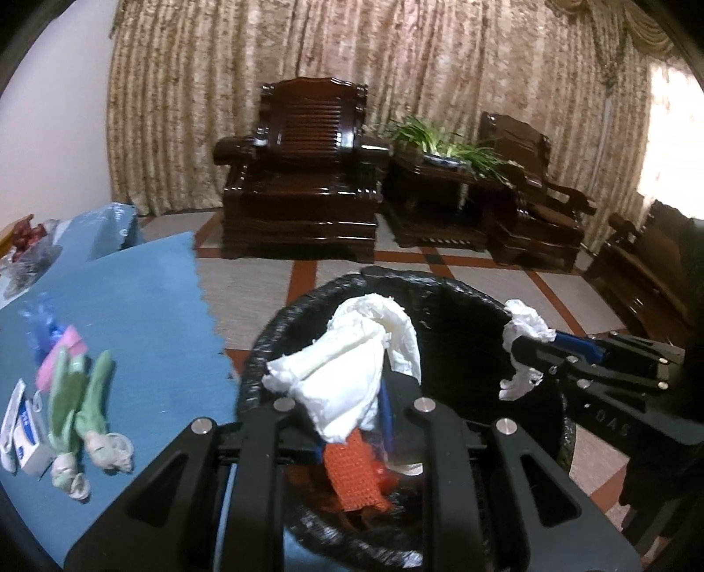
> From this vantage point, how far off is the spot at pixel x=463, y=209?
It's about 1.97 m away.
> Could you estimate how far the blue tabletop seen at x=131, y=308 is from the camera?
The blue tabletop seen at x=131, y=308 sits about 0.29 m away.
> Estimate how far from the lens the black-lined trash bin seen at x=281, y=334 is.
0.26 m from the camera.
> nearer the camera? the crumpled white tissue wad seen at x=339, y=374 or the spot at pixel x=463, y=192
the crumpled white tissue wad seen at x=339, y=374
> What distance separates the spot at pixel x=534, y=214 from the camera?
Maybe 1.36 m.
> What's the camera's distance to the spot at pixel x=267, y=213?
It's about 1.22 m away.
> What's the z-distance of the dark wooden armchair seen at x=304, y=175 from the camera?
Maybe 1.51 m.
